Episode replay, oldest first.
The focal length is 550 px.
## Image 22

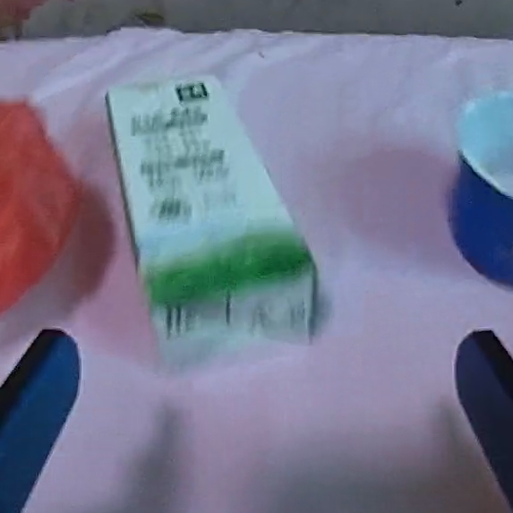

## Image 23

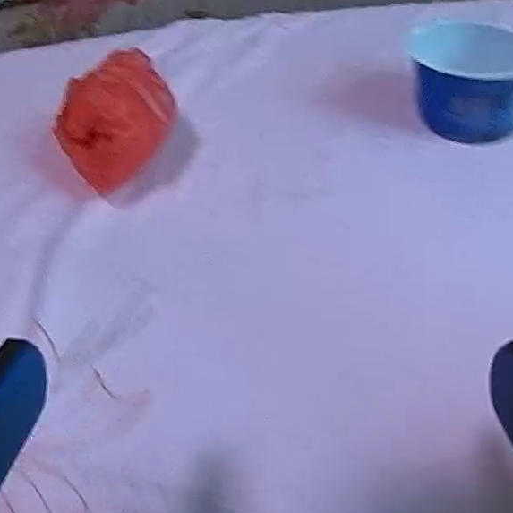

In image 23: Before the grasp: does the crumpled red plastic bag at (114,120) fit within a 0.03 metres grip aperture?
nope
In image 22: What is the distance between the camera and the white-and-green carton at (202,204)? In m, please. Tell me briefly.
0.188 metres.
